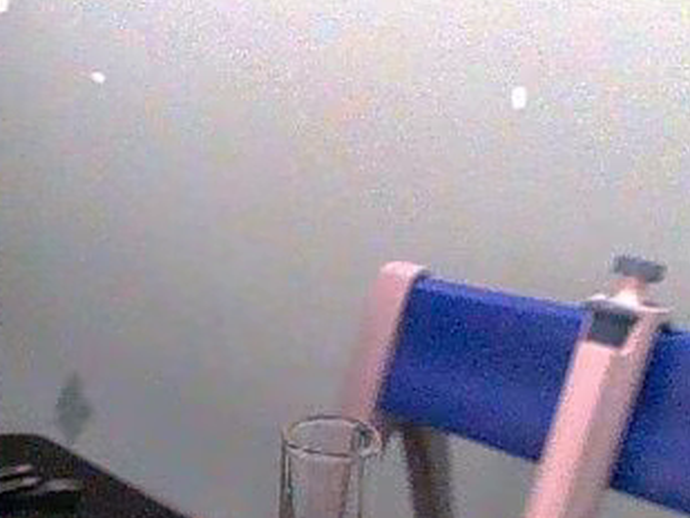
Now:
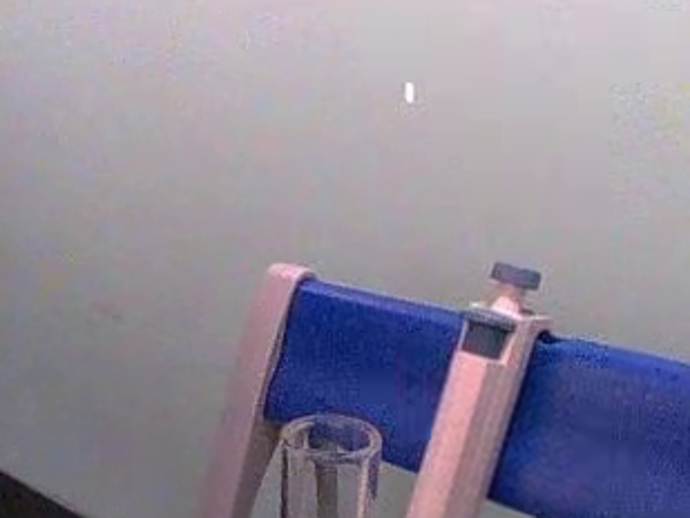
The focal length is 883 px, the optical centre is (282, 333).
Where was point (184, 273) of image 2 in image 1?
[288, 277]
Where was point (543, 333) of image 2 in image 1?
[665, 325]
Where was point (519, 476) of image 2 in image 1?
[639, 465]
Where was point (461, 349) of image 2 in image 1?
[584, 340]
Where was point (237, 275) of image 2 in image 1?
[342, 279]
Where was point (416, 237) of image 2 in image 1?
[522, 240]
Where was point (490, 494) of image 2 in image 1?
[611, 483]
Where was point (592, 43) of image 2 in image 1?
out of view
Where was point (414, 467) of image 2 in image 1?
[533, 457]
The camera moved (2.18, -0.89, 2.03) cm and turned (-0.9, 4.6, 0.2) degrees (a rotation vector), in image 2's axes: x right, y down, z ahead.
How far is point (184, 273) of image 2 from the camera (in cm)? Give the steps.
Match in image 1: (288, 277)
Lens distortion: small
Without the rotation = (288, 277) rotated by (0.9, -4.6, -0.2) degrees = (217, 263)
Disparity in x = 217 - 184 = 33 px
Pixels from centre = 217 - 282 = -65 px
Depth = (focal length × move right - pixels from centre × move ahead) / disparity = (883 × 2.18 - (-65) × 2.03) / 33 = (1924.94 - (-131.95)) / 33 = 2056.89 / 33 = 62.3 cm
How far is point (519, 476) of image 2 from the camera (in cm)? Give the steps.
Match in image 1: (639, 465)
Lens distortion: small
Without the rotation = (639, 465) rotated by (0.9, -4.6, -0.2) degrees = (559, 446)
Disparity in x = 559 - 519 = 40 px
Pixels from centre = 559 - 282 = 277 px
Depth = (focal length × move right - pixels from centre × move ahead) / disparity = (883 × 2.18 - 277 × 2.03) / 40 = (1924.94 - 562.31) / 40 = 1362.63 / 40 = 34.1 cm
